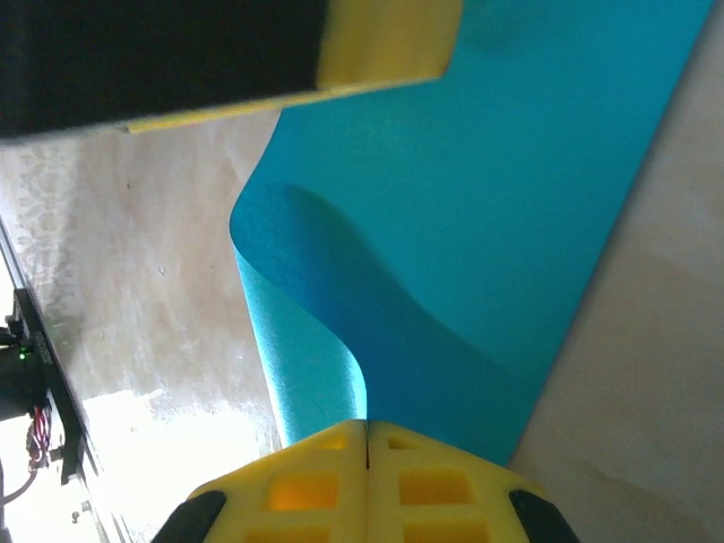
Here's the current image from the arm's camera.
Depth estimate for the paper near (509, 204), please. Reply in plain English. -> The camera is 8.9 centimetres from the paper near (509, 204).
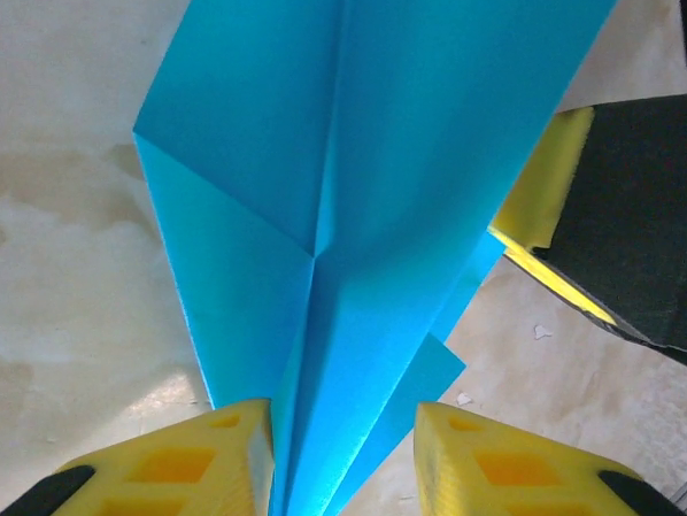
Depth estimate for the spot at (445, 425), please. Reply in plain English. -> The camera is 7.8 centimetres from the spot at (445, 425).
